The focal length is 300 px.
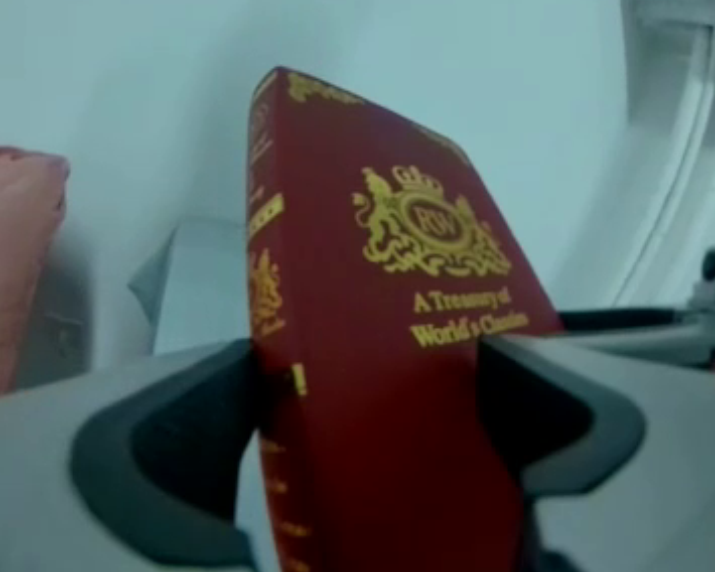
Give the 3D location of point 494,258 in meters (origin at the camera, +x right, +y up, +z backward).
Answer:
(0.059, 0.010, -0.125)

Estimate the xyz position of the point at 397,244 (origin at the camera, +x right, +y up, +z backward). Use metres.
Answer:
(0.014, 0.014, -0.104)

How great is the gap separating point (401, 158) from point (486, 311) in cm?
7.2

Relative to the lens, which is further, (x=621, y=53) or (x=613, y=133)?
(x=613, y=133)

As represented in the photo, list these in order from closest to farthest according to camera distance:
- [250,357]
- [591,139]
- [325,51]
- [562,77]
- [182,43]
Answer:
[250,357]
[182,43]
[325,51]
[562,77]
[591,139]

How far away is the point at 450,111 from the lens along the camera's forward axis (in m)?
0.60

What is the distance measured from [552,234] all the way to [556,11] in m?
0.85

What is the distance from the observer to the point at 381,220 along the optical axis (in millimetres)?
105

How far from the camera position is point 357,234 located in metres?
0.10

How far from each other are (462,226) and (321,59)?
49.3 centimetres

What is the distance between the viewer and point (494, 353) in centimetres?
7.9

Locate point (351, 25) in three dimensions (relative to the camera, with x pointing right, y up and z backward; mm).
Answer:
(-12, 459, -407)

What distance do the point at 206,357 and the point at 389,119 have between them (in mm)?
123

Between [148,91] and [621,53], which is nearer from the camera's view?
[148,91]

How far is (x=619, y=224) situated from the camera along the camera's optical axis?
111.0 cm

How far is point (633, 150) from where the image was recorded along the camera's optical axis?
3.383ft

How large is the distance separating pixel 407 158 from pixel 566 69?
1036 mm

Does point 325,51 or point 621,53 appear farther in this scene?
point 621,53

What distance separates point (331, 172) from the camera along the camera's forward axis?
0.10 meters

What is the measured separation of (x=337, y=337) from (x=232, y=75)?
0.51m

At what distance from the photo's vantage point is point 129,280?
0.53m

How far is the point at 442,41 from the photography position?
0.49 m

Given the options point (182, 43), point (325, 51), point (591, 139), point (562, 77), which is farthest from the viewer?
point (591, 139)
